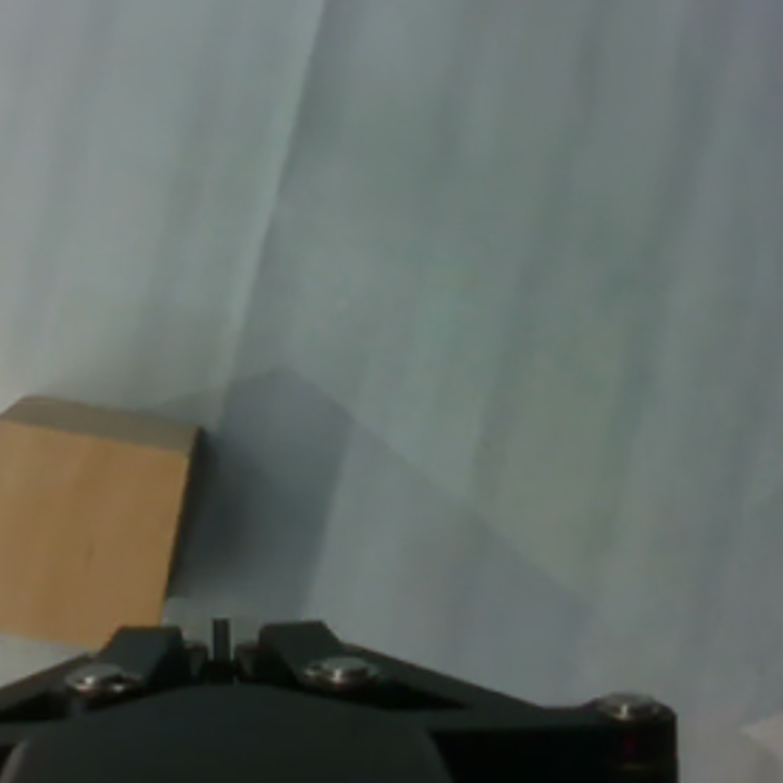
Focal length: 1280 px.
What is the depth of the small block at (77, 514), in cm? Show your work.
Actual span ≈ 7.0 cm
Edge pixels: (52, 639), (99, 407)
Apparent span = √((99 - 52)² + (639 - 407)²) = 237 px
Distance = focal length × actual span / apparent span = 1280 × 7.0 / 237 = 37.8 cm
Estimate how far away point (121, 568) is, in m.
0.370
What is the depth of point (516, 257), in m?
0.427
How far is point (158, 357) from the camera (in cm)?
42.5
